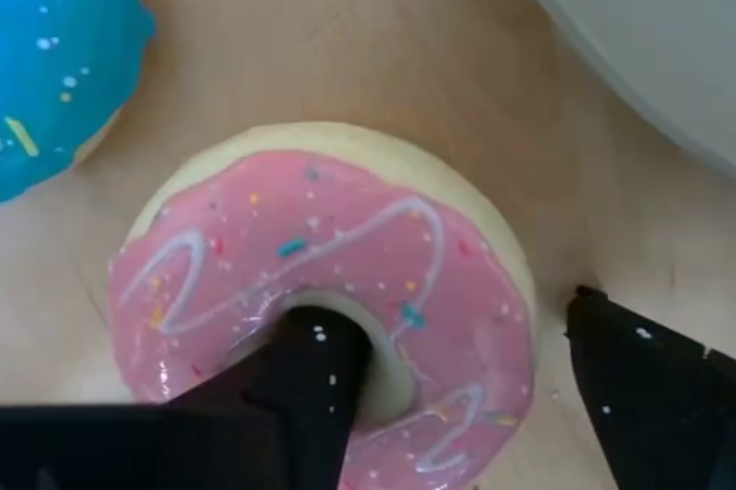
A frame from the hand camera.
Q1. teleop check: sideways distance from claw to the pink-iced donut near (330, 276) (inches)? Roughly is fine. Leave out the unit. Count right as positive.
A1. -1

